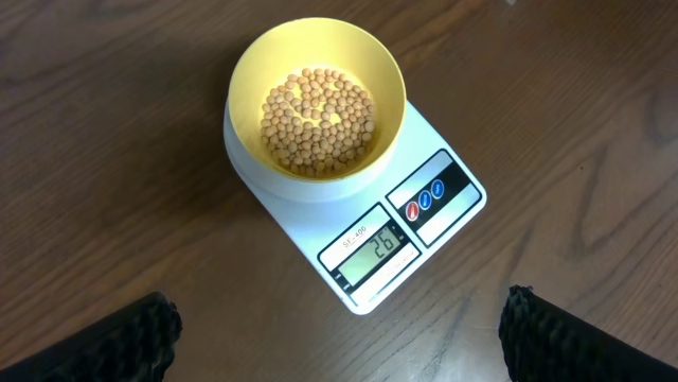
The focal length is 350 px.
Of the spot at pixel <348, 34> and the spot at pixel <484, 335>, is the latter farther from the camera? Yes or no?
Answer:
Yes.
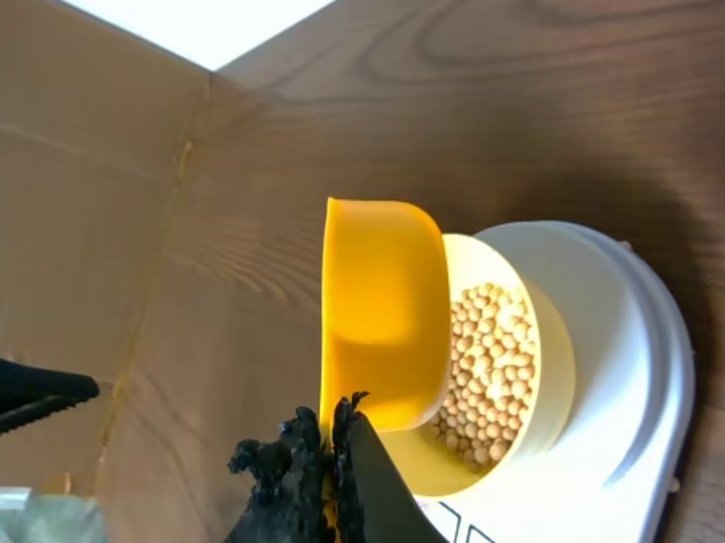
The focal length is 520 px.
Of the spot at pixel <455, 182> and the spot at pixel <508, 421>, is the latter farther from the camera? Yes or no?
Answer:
No.
